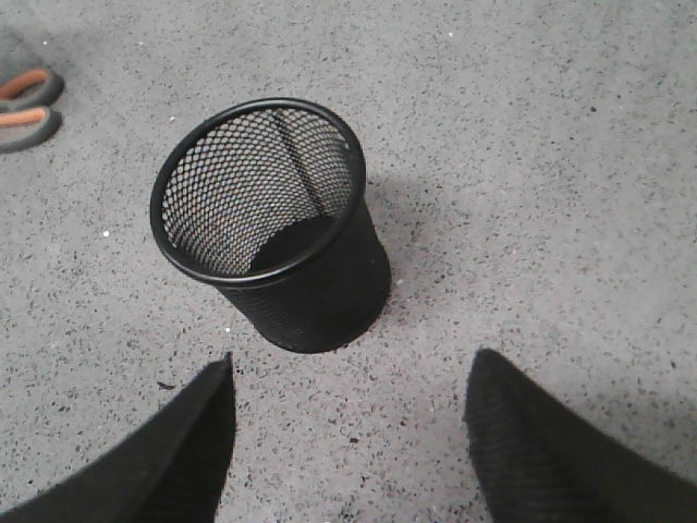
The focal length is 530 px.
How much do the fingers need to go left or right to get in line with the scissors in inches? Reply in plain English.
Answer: 9.5 inches to the left, more or less.
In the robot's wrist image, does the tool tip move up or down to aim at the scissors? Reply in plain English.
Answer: Up, in its own frame.
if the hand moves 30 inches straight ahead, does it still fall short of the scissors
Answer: no
